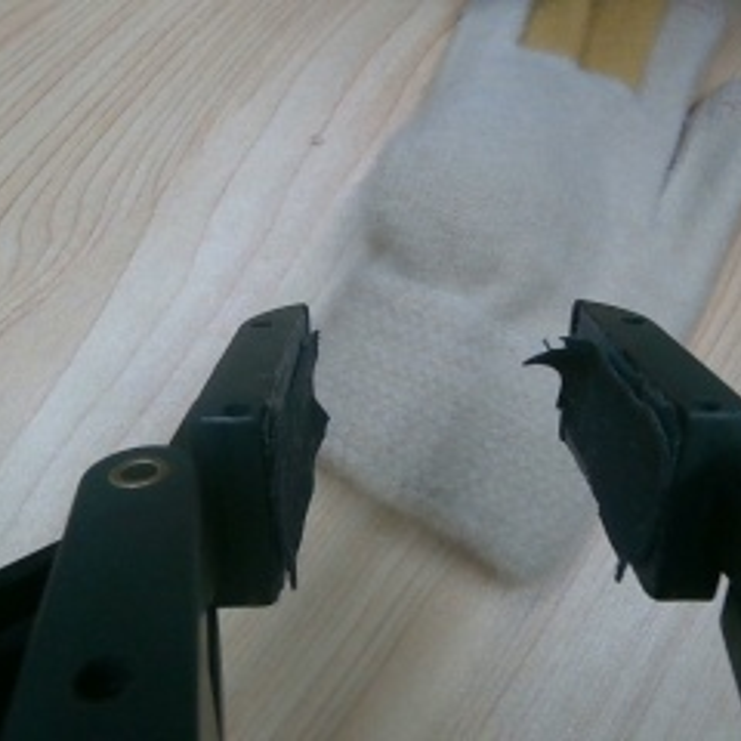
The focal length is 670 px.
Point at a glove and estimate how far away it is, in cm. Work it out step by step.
Position in the image: (557, 189)
Edges: (373, 170), (687, 330)
Size in the image = √((687 − 373)² + (330 − 170)²) = 352 px
Physical size ≈ 9.6 cm
Depth = focal length × physical size / size in the image = 670 × 9.6 / 352 = 18.3 cm
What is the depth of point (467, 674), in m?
0.148
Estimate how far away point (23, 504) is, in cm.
15.6
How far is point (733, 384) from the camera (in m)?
0.174
